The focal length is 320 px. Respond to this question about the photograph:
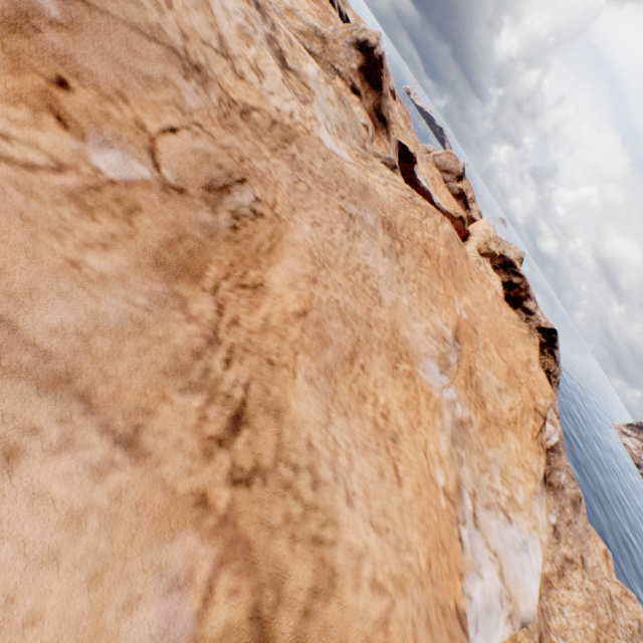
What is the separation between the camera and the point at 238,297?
4.47 meters

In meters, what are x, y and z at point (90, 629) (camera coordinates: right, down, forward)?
(-1.50, 2.00, 2.09)

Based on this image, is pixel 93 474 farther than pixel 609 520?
No

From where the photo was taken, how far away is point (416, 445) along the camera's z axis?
17.0ft

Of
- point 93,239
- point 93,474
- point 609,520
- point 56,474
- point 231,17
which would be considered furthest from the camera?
point 609,520

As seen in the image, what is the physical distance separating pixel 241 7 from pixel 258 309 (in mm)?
7259

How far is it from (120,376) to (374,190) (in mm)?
7454

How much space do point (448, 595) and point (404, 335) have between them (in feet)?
13.7

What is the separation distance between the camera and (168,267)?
3947mm

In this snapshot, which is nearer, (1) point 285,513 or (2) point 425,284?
(1) point 285,513

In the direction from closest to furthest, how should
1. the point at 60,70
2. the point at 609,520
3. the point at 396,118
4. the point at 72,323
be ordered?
1. the point at 72,323
2. the point at 60,70
3. the point at 396,118
4. the point at 609,520

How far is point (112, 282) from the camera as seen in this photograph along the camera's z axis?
10.8 feet

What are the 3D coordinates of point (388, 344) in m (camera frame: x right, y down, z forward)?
(1.33, 0.45, 6.42)

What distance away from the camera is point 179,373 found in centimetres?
331

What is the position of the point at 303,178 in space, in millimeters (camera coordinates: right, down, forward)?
(-363, -2957, 6641)

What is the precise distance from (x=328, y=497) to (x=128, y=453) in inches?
75.8

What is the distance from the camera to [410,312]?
7.16 m

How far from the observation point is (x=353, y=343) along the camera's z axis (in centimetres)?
559

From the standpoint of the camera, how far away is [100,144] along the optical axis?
3.76 m

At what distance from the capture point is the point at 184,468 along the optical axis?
9.54ft

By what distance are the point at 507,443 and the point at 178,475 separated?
737cm

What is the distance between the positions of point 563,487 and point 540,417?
19006 mm

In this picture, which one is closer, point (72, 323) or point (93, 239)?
point (72, 323)
